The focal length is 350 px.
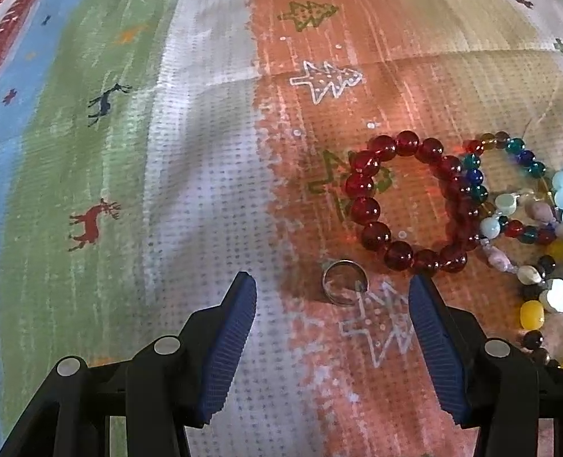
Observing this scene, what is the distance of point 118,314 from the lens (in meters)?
0.15

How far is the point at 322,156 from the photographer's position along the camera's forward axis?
173 millimetres

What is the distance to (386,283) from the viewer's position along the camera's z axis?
0.15 metres

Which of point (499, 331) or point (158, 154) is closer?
point (499, 331)

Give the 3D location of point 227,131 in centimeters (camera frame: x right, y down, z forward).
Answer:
(-3.0, -5.2, 18.4)

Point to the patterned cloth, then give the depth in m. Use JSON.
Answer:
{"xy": [97, 104], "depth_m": 0.204}

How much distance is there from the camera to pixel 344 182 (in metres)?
0.17

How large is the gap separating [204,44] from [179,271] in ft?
0.51

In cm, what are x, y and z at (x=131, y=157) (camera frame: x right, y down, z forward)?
(-8.6, -3.8, 18.4)

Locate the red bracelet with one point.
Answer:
(409, 203)

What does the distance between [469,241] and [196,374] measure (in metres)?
0.13

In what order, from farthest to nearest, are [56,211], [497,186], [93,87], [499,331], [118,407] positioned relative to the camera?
[93,87] > [56,211] > [497,186] > [499,331] > [118,407]

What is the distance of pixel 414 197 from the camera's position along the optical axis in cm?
16.1

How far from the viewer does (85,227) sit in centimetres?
17.3

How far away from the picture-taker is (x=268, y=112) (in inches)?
7.32

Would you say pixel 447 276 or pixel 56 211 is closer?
pixel 447 276

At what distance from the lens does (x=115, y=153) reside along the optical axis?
0.613 ft

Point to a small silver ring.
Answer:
(343, 283)

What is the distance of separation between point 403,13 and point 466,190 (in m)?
0.14

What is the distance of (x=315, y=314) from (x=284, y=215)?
0.05 meters
